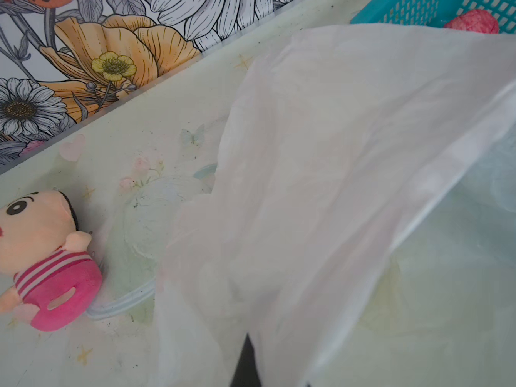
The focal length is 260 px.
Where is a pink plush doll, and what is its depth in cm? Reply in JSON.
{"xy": [31, 243], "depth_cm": 33.2}
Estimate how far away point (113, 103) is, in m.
0.502
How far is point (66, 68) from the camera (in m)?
0.412
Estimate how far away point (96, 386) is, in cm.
33.9
